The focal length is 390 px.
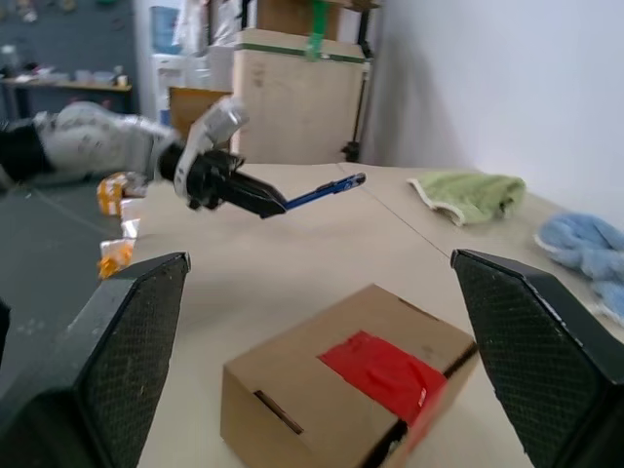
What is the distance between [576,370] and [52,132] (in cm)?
42.5

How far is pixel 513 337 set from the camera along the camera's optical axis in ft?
0.247

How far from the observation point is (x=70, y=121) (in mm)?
365

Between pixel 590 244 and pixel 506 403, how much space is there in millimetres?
522

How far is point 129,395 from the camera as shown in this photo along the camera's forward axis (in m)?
0.067

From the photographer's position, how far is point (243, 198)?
0.388 metres

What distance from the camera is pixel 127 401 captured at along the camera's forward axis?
6.6 cm

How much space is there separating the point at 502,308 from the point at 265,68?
1114 mm

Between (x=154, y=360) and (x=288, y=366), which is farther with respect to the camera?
(x=288, y=366)

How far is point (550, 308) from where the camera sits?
6.7 cm

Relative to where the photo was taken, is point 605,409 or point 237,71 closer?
point 605,409

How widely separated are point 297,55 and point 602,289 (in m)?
0.933

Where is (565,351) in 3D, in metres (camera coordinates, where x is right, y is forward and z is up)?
(0.043, 0.062, -0.019)

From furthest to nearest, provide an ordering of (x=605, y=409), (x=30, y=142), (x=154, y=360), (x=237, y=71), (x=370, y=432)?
(x=237, y=71)
(x=30, y=142)
(x=370, y=432)
(x=154, y=360)
(x=605, y=409)

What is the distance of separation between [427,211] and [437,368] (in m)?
0.488

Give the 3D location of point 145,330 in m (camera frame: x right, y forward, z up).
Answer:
(-0.030, 0.075, -0.018)

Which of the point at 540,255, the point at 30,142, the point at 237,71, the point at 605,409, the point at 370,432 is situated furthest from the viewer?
the point at 237,71

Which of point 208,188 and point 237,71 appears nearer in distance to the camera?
point 208,188

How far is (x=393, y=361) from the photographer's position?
0.682 ft

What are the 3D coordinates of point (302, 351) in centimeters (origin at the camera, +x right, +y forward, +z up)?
(0.0, 21.0, -6.3)

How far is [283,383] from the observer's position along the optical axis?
188mm

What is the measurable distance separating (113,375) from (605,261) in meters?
0.553

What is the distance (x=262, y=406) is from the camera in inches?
7.02
